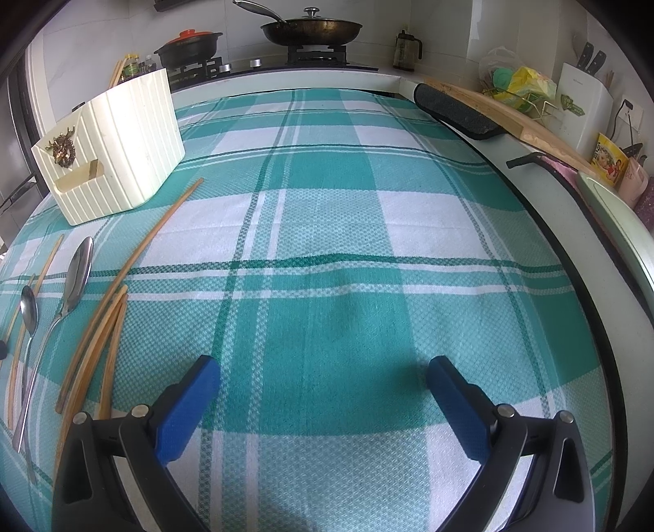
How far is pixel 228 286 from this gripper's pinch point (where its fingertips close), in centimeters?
6.6

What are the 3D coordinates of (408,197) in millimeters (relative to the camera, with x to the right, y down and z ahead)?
(71, -70, 190)

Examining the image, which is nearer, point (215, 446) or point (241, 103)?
point (215, 446)

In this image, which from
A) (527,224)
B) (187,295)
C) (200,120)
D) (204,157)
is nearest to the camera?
(187,295)

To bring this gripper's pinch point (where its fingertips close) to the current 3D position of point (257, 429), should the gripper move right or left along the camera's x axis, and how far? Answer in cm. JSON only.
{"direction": "left", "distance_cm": 2.9}

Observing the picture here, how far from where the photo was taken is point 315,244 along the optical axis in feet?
0.52

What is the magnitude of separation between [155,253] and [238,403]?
0.413 ft

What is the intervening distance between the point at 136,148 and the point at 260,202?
139 millimetres

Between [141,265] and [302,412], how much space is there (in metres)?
0.15

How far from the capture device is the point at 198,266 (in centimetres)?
14.7

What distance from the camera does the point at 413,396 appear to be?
0.331 feet

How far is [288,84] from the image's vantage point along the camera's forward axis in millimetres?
441

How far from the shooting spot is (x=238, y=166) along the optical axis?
0.734 feet

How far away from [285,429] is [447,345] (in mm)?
89

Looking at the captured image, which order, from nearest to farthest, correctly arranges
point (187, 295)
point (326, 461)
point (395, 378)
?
point (326, 461), point (395, 378), point (187, 295)

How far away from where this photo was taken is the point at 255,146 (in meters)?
0.26

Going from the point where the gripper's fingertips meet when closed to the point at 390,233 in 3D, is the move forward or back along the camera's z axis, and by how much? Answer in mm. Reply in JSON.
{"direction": "forward", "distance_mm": 34}

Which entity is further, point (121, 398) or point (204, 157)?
point (204, 157)

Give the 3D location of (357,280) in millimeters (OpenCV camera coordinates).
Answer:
(20, -2, 140)

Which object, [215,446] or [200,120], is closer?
[215,446]

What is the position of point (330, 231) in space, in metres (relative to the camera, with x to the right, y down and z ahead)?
(0.005, -0.034, 0.164)

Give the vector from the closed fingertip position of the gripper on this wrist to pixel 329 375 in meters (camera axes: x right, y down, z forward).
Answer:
(0.002, 0.005, -0.021)

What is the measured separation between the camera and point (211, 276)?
0.465 ft

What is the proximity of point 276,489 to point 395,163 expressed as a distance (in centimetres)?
27.2

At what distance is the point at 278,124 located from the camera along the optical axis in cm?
30.3

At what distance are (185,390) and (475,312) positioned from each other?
150 mm

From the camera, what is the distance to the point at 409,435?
90 mm
